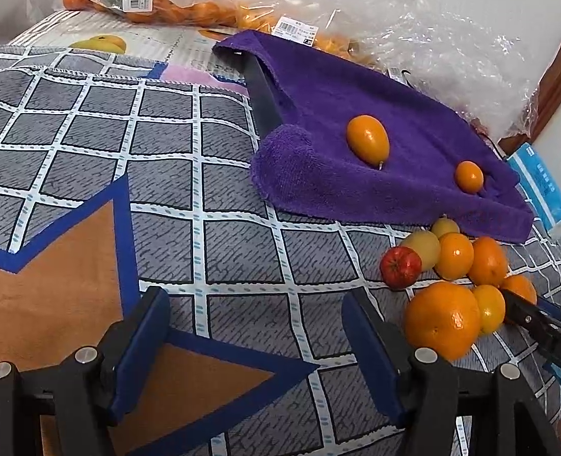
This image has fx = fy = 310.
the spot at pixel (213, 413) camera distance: 9.4 cm
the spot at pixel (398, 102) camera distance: 36.0 cm
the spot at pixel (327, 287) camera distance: 15.3 cm
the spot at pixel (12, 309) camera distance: 8.3 cm
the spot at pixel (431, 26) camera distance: 35.2 cm
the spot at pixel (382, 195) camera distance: 17.9 cm
